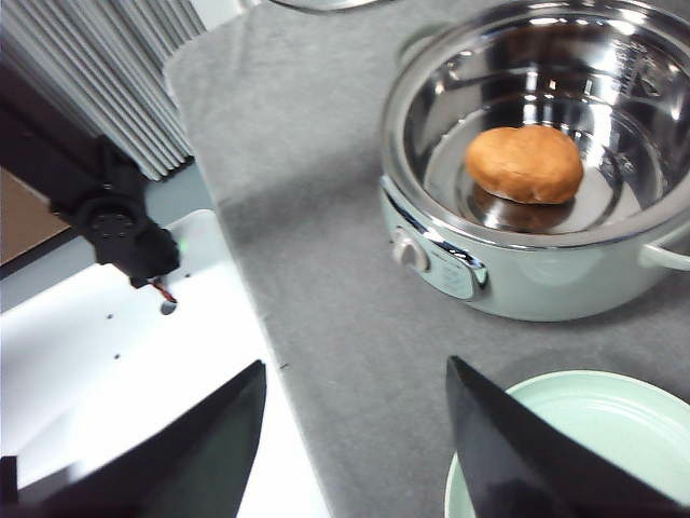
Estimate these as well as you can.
Which way should the green plate seen at 619,416 slide to reach the nearer side edge of the photo, left or right?
Options: left | right
=> right
Which side of the frame should the arm head for if it wants to touch the green plate seen at 619,416: right or left?
Options: left | right
=> right
